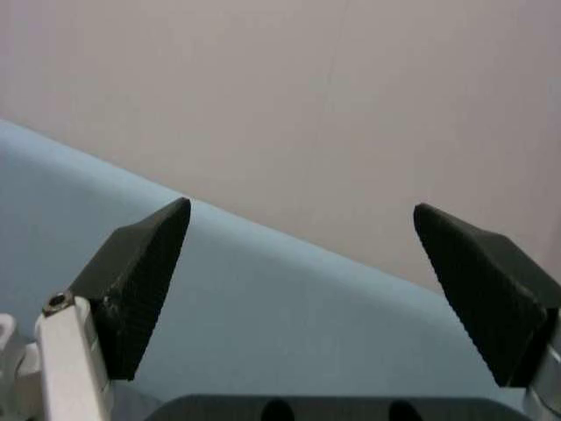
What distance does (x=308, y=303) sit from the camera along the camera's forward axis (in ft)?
1.127

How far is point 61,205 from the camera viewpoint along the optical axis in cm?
36.7

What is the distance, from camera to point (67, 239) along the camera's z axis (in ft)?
1.206

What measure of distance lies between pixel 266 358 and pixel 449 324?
222 mm

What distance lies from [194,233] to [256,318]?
0.369 ft

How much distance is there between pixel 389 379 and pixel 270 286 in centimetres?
16.6

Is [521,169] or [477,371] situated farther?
[521,169]

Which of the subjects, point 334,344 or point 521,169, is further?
point 521,169

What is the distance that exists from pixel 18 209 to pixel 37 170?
0.141ft

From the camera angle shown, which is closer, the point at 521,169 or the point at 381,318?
the point at 381,318

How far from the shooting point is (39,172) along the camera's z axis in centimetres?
37.5

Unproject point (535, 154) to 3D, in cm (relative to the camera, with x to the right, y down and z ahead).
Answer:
(43.1, -7.1, 47.2)

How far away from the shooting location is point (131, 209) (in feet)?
1.225

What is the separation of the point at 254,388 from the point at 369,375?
0.468 feet

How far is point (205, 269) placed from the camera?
14.39 inches

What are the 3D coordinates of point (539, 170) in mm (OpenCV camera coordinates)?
(447, -53, 483)

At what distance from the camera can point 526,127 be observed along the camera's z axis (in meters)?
0.468

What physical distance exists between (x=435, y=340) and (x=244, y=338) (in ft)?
0.759

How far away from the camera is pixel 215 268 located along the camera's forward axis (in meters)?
0.361

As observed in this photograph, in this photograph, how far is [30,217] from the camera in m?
0.366

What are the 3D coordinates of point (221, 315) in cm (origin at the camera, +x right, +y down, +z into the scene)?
(-7.5, 10.1, 36.9)
